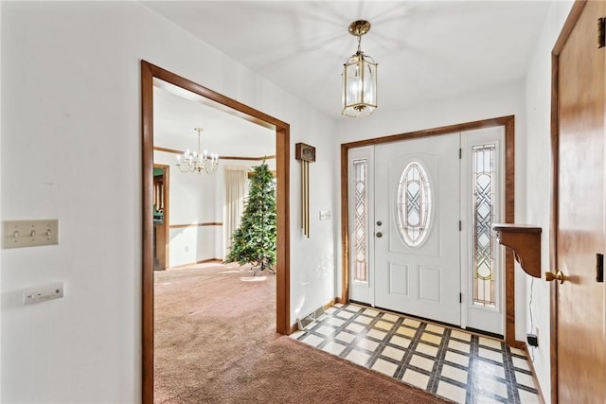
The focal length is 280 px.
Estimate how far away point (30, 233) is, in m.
1.189
